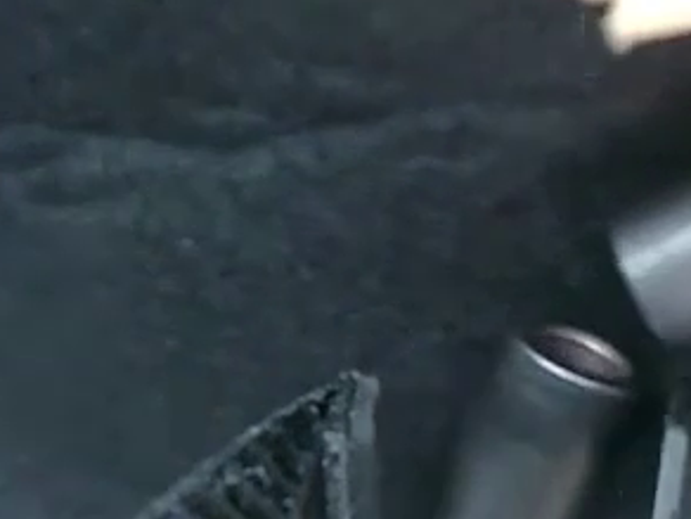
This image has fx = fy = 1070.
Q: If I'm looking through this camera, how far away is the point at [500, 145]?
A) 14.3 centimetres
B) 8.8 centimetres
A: A)
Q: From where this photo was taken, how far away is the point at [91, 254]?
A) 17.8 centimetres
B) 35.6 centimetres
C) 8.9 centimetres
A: A)
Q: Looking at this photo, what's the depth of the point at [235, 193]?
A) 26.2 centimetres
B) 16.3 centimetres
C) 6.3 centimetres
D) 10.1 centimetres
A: B)
